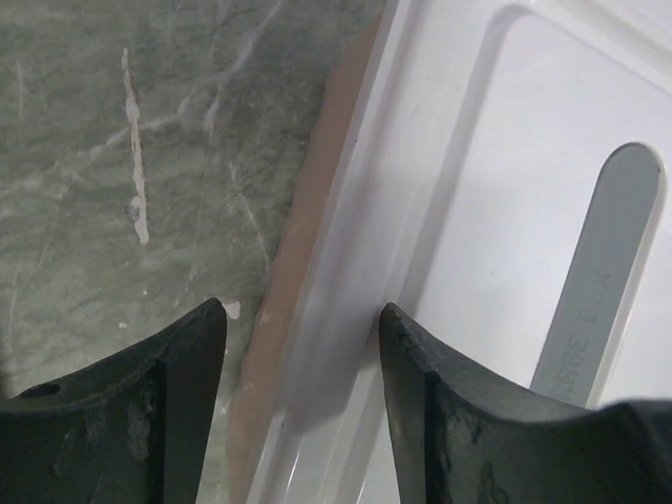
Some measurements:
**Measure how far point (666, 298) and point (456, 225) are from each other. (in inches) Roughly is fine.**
~4 inches.

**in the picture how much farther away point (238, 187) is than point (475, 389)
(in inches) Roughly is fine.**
~8 inches.

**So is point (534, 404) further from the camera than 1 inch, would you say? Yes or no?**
Yes.

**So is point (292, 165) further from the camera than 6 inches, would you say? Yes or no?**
Yes.

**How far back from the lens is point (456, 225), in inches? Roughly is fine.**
~6 inches.

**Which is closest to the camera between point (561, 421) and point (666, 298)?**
Point (561, 421).

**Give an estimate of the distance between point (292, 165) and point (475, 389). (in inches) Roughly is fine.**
~9 inches.

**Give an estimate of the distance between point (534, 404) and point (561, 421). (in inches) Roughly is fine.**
~1 inch.

